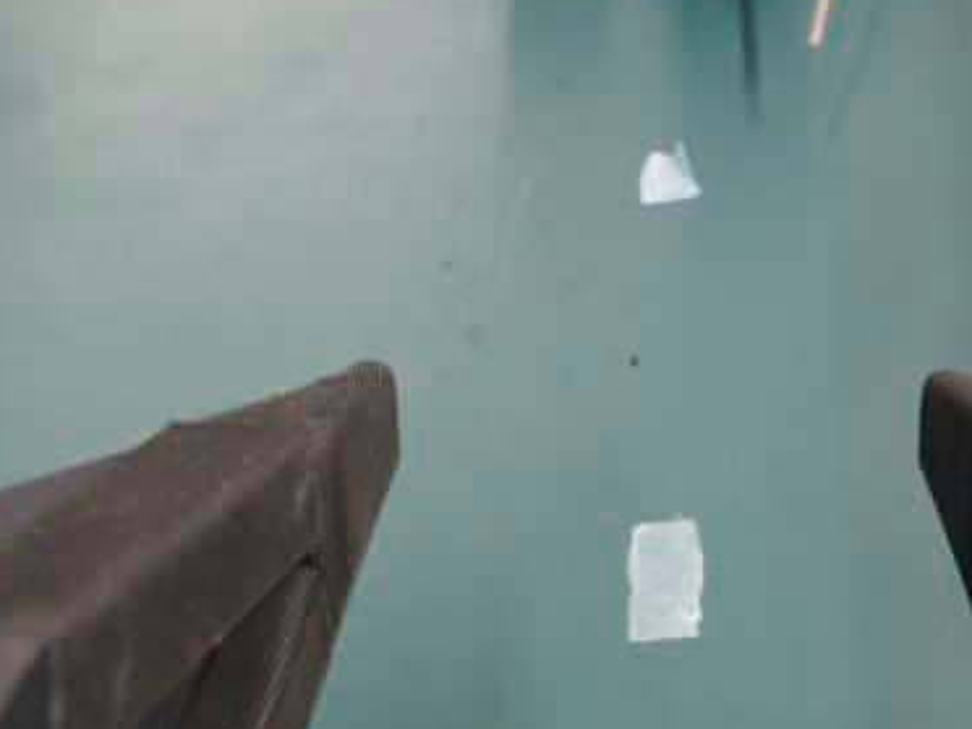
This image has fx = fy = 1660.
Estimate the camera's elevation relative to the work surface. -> The camera is at 20.6 centimeters.
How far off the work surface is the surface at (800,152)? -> It's 0.0 centimeters up.
